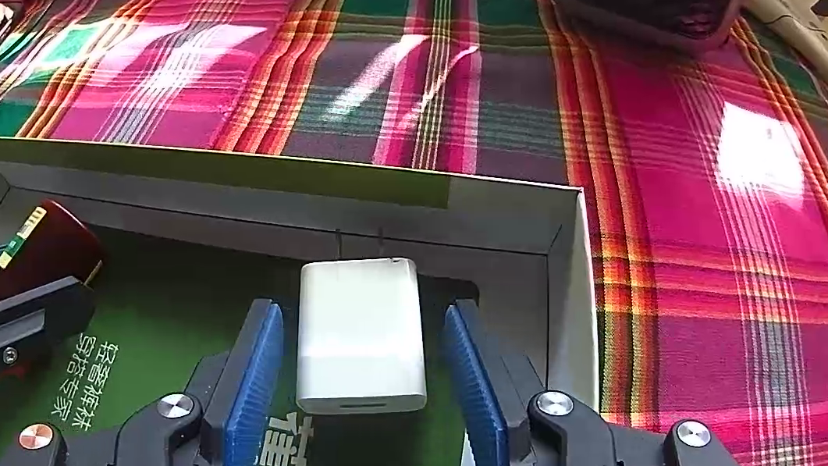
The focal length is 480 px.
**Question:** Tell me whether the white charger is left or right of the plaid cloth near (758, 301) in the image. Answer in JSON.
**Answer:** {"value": "left"}

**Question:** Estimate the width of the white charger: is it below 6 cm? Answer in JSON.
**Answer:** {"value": true}

